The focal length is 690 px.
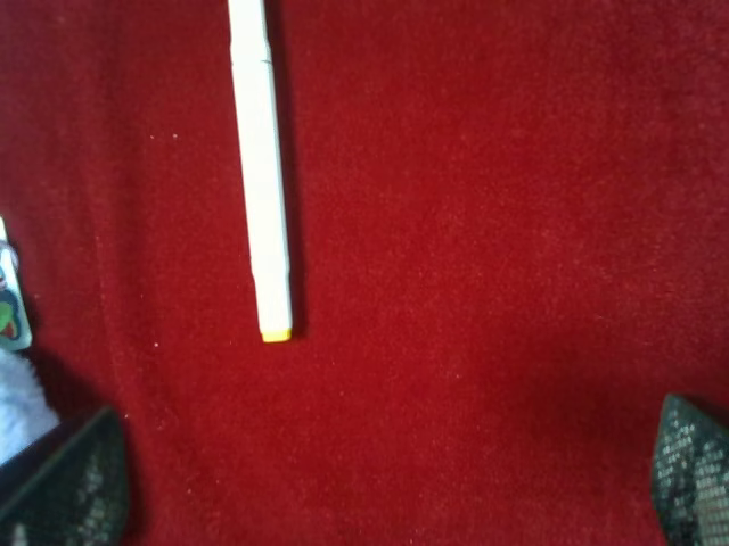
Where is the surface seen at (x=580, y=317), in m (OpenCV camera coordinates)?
(0.096, 0.020, 0.313)

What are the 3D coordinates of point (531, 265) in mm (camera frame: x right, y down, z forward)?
(73, -4, 309)

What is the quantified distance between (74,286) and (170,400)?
6.5 cm

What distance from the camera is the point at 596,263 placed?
12.21 inches

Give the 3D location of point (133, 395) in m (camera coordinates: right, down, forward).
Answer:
(-0.103, 0.054, 0.310)

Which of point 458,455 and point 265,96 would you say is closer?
point 265,96

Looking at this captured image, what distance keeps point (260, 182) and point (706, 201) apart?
195 millimetres

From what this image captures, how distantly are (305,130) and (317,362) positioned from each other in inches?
4.04

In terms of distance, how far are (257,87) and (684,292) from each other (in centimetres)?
20.7

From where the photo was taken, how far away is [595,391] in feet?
1.039

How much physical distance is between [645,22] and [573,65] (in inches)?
1.39

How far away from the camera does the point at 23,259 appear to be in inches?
11.89

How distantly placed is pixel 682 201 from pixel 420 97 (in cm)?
12.4

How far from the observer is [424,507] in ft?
1.049

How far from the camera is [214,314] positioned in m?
0.307

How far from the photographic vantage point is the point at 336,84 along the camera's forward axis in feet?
0.980

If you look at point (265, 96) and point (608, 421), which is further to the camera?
point (608, 421)

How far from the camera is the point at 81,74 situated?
295 mm

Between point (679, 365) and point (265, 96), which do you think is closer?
point (265, 96)

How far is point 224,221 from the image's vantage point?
0.994 feet

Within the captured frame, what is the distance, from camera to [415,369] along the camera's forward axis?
313 millimetres
